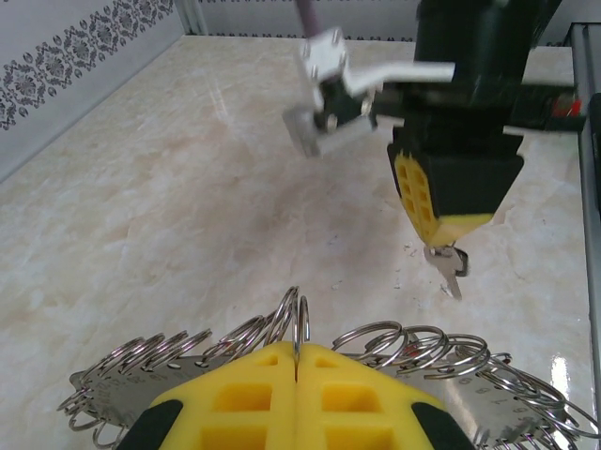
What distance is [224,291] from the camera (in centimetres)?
34.9

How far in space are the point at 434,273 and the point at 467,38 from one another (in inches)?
8.10

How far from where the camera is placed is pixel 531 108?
164mm

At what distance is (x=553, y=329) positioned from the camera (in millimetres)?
280

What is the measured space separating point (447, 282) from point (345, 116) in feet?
0.664

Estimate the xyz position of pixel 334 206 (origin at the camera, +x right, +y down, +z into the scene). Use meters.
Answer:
(0.043, -0.023, 0.398)

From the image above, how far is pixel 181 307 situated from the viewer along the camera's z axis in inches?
13.51

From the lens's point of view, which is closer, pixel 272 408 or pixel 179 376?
pixel 272 408

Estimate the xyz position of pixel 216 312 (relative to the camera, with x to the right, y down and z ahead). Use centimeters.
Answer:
(-7.0, 7.7, 33.5)

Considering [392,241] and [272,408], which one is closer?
[272,408]

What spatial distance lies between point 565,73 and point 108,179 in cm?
63.1

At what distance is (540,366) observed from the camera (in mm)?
265

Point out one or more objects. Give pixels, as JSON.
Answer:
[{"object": "key", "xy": [451, 273]}]

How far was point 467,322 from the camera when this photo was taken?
29.3cm

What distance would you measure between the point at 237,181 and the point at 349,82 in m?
0.294

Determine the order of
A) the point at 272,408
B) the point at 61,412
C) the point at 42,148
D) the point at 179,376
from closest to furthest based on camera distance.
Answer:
the point at 272,408
the point at 179,376
the point at 61,412
the point at 42,148

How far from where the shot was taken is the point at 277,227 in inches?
15.38

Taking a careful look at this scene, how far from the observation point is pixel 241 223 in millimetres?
402
